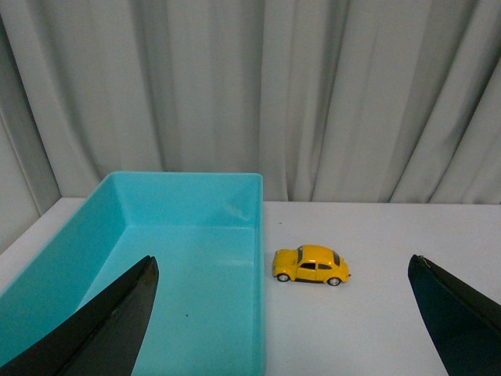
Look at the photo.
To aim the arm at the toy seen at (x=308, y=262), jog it 66 mm to the right and 206 mm down.
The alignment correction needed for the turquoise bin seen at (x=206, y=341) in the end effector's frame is 56 mm to the left and 240 mm down.
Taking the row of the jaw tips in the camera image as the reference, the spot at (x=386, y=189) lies above it.
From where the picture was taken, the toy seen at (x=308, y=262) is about 396 mm away.
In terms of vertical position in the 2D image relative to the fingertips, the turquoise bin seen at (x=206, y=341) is further down.
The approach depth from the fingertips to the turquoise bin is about 135 mm.
